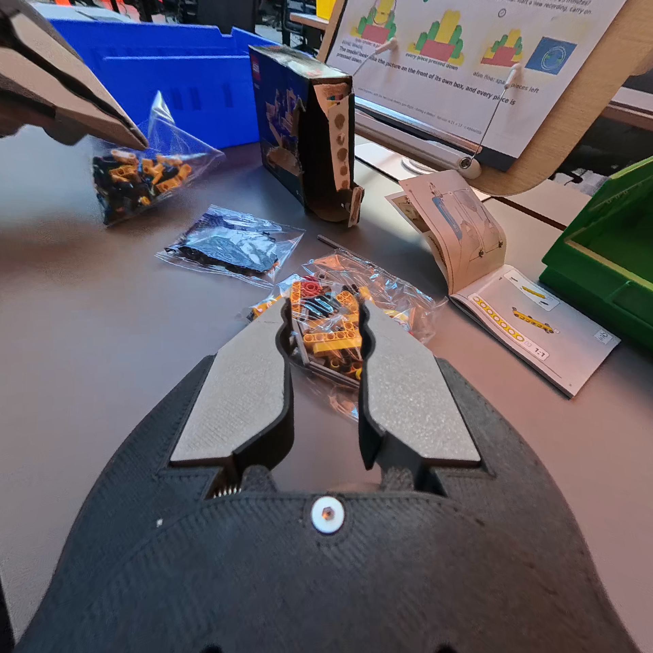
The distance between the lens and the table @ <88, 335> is 19.5 cm.
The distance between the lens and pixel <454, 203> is 27.0 cm.
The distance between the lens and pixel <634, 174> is 26.2 cm.
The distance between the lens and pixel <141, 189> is 27.6 cm.
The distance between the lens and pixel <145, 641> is 3.7 cm.
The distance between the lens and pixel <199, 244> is 26.5 cm.
